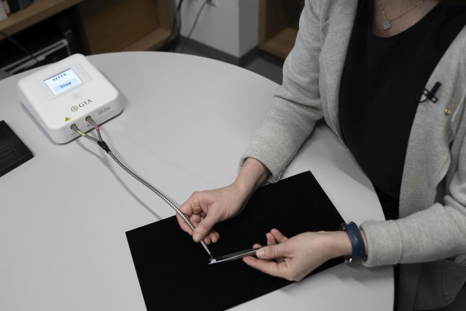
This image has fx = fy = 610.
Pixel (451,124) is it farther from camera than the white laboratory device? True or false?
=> False.
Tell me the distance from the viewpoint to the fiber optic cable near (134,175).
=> Somewhere near 43.6 in.
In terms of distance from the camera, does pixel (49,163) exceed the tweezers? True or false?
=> True.
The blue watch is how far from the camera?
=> Approximately 37.9 in.
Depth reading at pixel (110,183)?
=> Close to 44.1 in.
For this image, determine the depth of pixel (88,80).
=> Looks like 48.5 in.
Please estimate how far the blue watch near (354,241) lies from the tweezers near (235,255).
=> Straight line: 7.6 in.
